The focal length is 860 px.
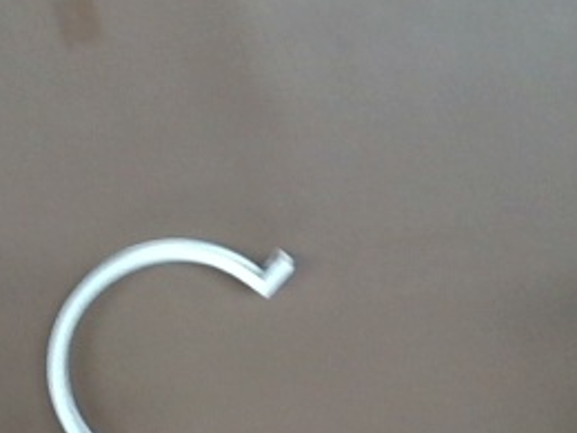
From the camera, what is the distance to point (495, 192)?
0.558m

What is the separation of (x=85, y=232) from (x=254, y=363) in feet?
0.447

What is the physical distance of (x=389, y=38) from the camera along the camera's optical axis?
53.8 centimetres

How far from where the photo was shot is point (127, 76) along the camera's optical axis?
0.519m

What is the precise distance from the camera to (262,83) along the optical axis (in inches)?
20.89

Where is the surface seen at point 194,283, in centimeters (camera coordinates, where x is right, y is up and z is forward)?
(-6.0, -4.2, 53.9)

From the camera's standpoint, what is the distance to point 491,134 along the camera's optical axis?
55.3cm

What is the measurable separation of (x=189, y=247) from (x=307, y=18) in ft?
0.501

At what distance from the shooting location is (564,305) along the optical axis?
57.4cm

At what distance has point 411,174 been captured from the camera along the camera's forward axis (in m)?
0.550

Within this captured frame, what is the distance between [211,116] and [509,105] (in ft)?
0.594

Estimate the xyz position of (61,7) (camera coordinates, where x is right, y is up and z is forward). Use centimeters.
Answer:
(-13.5, 12.3, 50.9)

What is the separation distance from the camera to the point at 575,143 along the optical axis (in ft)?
1.841

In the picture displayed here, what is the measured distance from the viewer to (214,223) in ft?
1.760

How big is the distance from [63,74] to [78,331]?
15.9 centimetres

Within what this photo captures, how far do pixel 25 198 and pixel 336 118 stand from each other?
19.6 centimetres

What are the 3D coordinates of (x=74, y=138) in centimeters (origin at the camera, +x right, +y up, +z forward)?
(-13.1, 4.7, 51.9)

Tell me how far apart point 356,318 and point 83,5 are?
255mm
